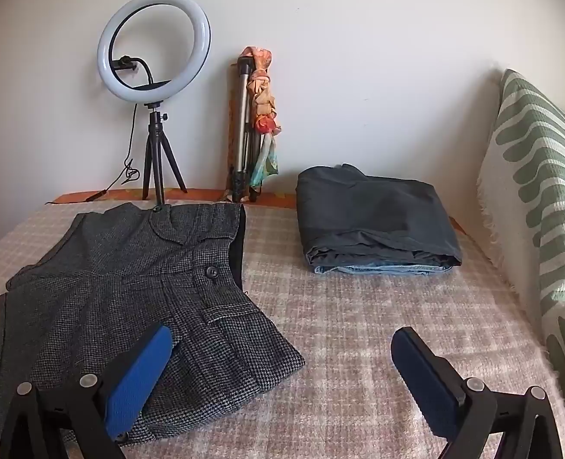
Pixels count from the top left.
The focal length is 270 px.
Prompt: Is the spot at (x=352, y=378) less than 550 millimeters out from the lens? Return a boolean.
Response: true

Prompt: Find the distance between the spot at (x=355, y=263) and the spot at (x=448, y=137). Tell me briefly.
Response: Best guess: 408 millimeters.

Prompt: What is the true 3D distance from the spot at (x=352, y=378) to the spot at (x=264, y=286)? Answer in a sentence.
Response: I get 159 millimeters.

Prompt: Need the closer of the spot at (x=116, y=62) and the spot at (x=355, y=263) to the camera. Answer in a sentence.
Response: The spot at (x=355, y=263) sits closer.

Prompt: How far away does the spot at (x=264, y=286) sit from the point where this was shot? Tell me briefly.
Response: About 333 millimeters.

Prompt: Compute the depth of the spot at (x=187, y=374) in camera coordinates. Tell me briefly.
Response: Approximately 185 millimeters.

